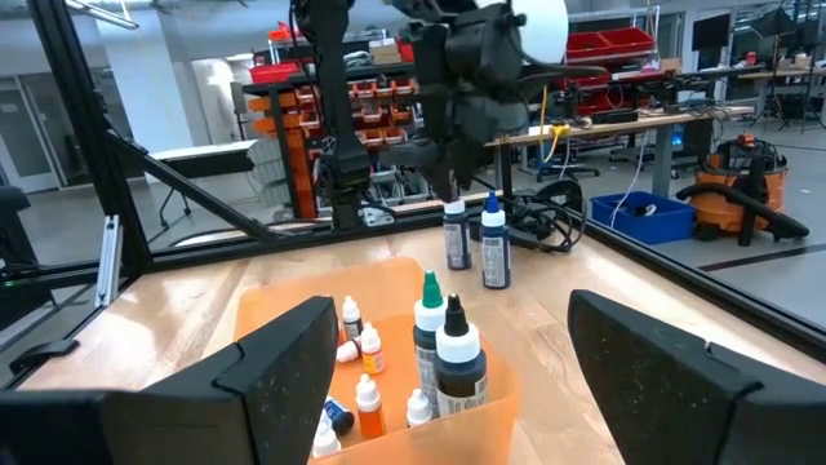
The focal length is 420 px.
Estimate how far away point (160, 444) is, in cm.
4.3
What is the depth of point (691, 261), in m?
2.292
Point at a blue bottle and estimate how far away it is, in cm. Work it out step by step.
Location: (494, 227)
Opposite edges: (496, 196), (496, 288)
Apparent size = 288 - 196 = 92 px
Physical size ≈ 11.2 cm
Distance = focal length × physical size / apparent size = 420 × 11.2 / 92 = 51.1 cm
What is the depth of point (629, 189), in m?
3.226
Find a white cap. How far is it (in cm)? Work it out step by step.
Location: (368, 399)
Opposite edges: (368, 375), (368, 411)
Apparent size = 411 - 375 = 36 px
Physical size ≈ 2.4 cm
Distance = focal length × physical size / apparent size = 420 × 2.4 / 36 = 28.0 cm
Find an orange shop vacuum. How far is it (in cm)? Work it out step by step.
Location: (736, 193)
Opposite edges: (720, 145), (750, 239)
Apparent size = √((750 - 720)² + (239 - 145)²) = 99 px
Physical size ≈ 58.5 cm
Distance = focal length × physical size / apparent size = 420 × 58.5 / 99 = 248.2 cm
